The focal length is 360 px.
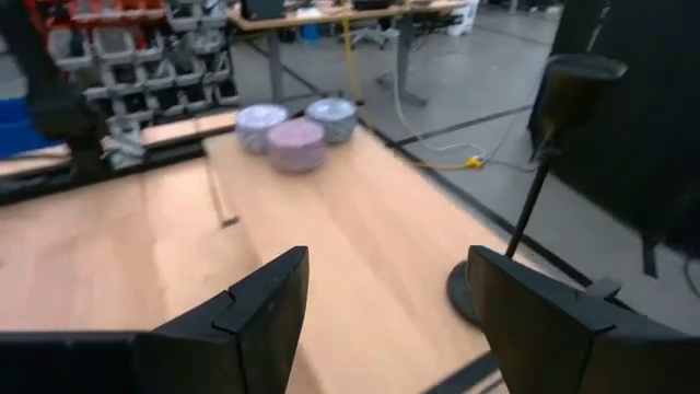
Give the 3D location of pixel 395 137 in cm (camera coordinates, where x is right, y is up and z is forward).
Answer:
(31.0, 46.3, 264.6)

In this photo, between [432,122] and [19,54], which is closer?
[19,54]

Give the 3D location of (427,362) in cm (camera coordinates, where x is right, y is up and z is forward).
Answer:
(4.6, -10.3, 22.1)

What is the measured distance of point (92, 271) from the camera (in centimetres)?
46.3

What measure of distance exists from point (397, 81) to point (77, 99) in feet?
9.57

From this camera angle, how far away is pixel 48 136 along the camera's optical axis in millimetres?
545

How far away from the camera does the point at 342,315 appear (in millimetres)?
249

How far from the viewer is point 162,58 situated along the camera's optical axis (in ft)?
6.95

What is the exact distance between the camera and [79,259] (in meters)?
0.48

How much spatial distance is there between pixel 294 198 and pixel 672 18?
2.00 metres

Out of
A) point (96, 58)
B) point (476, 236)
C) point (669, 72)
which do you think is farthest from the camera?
point (96, 58)

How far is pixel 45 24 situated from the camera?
6.170 feet

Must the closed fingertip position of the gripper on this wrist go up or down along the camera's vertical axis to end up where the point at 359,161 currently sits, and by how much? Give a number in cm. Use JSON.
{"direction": "up", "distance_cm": 6.3}

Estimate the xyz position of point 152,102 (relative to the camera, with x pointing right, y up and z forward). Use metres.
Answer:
(-1.249, 0.602, 2.178)

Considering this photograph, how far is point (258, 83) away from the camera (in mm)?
3396

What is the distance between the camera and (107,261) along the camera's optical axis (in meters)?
0.48

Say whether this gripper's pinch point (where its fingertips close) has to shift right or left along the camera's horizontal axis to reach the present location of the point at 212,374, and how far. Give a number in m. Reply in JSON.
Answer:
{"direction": "left", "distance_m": 0.031}

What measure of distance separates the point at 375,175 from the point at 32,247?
501 millimetres

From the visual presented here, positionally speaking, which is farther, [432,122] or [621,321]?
[432,122]

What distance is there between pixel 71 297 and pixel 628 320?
551 millimetres

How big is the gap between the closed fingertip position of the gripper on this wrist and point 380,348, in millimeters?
144

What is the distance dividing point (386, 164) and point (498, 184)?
1928mm

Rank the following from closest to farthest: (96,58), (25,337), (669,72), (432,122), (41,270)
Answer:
(25,337) < (41,270) < (669,72) < (96,58) < (432,122)

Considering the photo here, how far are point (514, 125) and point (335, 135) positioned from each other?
278.4 cm

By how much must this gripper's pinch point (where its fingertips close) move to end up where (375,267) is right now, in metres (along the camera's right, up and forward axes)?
(0.007, -0.036, 0.176)

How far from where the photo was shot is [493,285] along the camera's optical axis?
0.09 metres

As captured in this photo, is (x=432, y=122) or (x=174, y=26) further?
(x=432, y=122)
